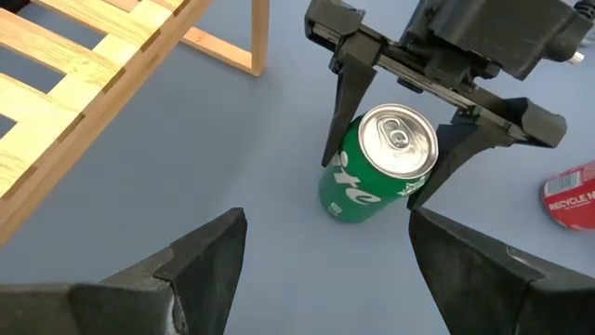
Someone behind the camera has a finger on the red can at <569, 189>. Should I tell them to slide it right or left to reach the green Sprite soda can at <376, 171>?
Left.
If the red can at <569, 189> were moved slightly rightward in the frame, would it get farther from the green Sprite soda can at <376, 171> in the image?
Yes.
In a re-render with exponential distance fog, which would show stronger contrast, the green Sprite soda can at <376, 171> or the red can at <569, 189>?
The green Sprite soda can.
